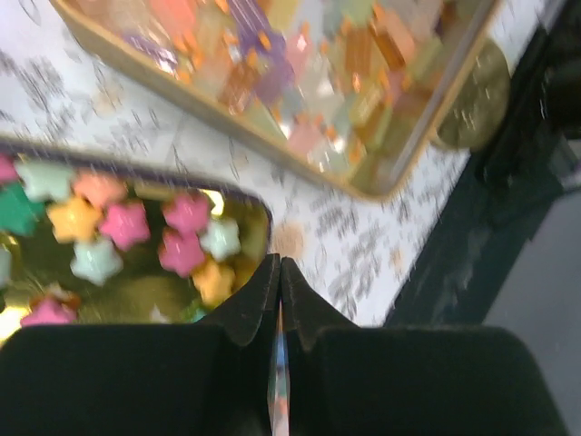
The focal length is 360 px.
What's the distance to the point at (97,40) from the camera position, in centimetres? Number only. 14.9
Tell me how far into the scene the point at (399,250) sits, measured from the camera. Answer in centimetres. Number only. 28.1
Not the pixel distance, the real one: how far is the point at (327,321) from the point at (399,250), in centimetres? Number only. 21.6
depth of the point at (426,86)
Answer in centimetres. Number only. 21.5
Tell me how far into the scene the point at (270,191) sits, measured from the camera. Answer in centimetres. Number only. 22.5
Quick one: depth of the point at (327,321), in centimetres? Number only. 8.1
